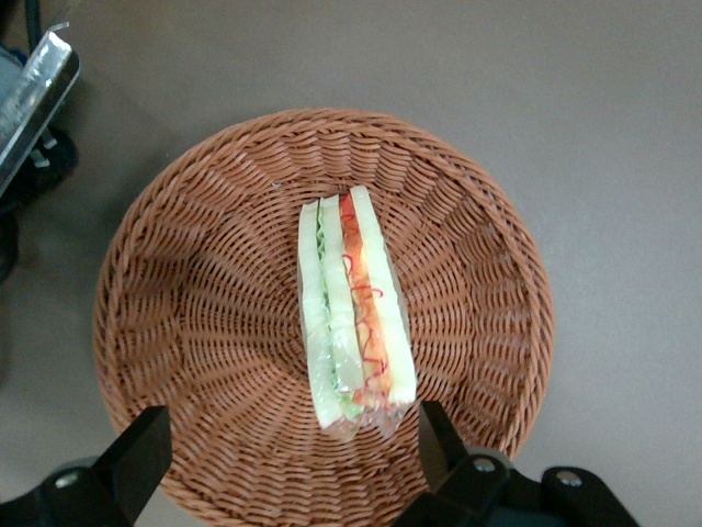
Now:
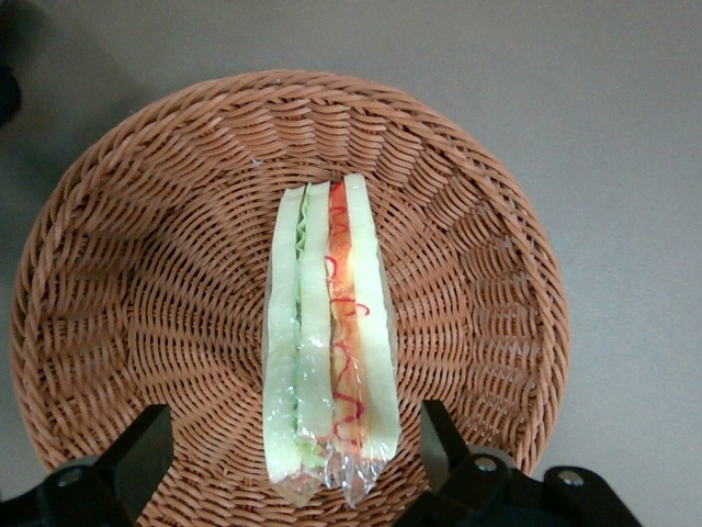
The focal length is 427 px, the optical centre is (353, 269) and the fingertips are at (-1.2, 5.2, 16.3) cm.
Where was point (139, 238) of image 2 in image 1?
[185, 259]
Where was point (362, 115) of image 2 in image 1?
[359, 138]
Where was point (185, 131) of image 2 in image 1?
[218, 167]
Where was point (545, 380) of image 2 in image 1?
[536, 339]
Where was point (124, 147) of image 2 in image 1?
[172, 186]
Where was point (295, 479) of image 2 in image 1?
[340, 424]
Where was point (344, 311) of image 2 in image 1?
[363, 295]
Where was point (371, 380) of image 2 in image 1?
[390, 345]
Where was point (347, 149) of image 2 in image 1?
[349, 166]
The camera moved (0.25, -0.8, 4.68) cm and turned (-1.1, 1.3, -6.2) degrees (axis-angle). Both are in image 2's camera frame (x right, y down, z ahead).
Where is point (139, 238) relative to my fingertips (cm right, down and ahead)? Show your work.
Same point in image 1: (185, 259)
Lens distortion: small
With the camera's turn undone = (185, 259) rotated by (1.1, -1.3, 6.2) degrees = (176, 232)
Parallax in x = 176 - 139 = 37 px
Pixels from centre = 176 - 353 = -177 px
Depth = (focal length · move right - pixels from centre · move ahead) / parallax = (427 · 0.25 - (-177) · 4.68) / 37 = (106.75 - (-828.36)) / 37 = 935.11 / 37 = 25.3 cm
Right of the camera = (x - centre x) · depth / focal length = (139 - 353) · 25.3 / 427 = -12.7 cm
Down from the camera = (y - centre y) · depth / focal length = (238 - 269) · 25.3 / 427 = -1.8 cm
Offset = (right, down, depth) - fingertips = (-12.7, -1.8, 25.3) - (-1.2, 5.2, 16.3) = (-11.5, -7.0, 9.0) cm
Between the fingers? no
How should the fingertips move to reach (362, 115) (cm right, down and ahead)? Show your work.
Same point in image 1: (359, 138)
Lens distortion: small
With the camera's turn undone = (359, 138) rotated by (1.1, -1.3, 6.2) degrees = (364, 130)
Parallax in y = 130 - 115 = 15 px
Pixels from centre = 130 - 269 = -139 px
Depth = (focal length · move down - pixels from centre · move ahead) / parallax = (427 · (-0.8) - (-139) · 4.68) / 15 = (-341.6 - (-650.52)) / 15 = 308.92 / 15 = 20.6 cm
Right of the camera = (x - centre x) · depth / focal length = (362 - 353) · 20.6 / 427 = 0.4 cm
Down from the camera = (y - centre y) · depth / focal length = (115 - 269) · 20.6 / 427 = -7.4 cm
Offset = (right, down, depth) - fingertips = (0.4, -7.4, 20.6) - (-1.2, 5.2, 16.3) = (1.6, -12.6, 4.3) cm
Between the fingers? no
